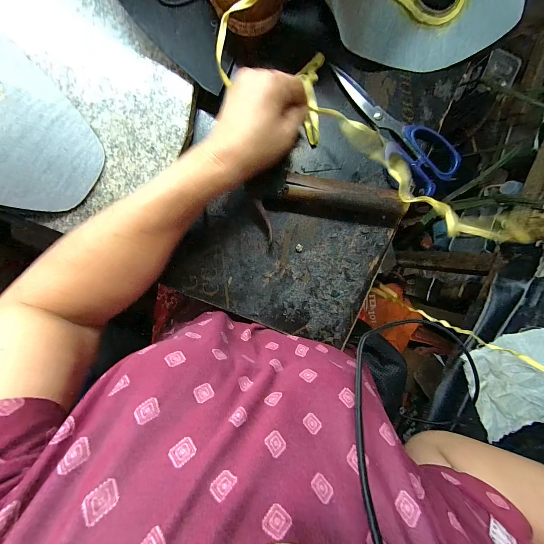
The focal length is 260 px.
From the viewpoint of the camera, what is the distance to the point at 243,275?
0.992 ft

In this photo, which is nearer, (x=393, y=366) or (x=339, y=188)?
(x=339, y=188)

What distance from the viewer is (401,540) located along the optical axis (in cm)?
14.3

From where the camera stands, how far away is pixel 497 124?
93.5 cm

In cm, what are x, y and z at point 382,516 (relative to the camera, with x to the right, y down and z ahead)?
(6.5, 14.5, 15.2)

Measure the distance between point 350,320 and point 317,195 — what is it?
6.02 inches

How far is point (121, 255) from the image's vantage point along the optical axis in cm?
21.8

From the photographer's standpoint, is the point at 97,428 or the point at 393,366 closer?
the point at 97,428

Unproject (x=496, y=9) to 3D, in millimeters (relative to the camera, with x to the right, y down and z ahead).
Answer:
(261, -306, 298)

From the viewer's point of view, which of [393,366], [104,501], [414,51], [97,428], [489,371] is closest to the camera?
[104,501]

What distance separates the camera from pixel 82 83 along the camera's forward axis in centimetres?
26.2

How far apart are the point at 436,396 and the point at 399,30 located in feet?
1.800

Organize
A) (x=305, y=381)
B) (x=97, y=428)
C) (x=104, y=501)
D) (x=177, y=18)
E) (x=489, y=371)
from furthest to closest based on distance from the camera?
(x=489, y=371) > (x=177, y=18) > (x=305, y=381) > (x=97, y=428) > (x=104, y=501)

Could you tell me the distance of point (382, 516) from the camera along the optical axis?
152mm

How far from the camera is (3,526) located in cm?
11.1

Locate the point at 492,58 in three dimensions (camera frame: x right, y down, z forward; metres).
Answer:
(0.744, -0.721, 0.865)

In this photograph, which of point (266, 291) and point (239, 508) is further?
point (266, 291)

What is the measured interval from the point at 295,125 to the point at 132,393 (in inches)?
10.25

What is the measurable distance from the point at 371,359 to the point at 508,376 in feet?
0.870

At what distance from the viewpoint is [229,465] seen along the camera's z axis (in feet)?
0.488

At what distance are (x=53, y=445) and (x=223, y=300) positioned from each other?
0.184 metres

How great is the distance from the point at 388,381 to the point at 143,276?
354 millimetres

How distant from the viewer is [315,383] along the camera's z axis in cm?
21.7
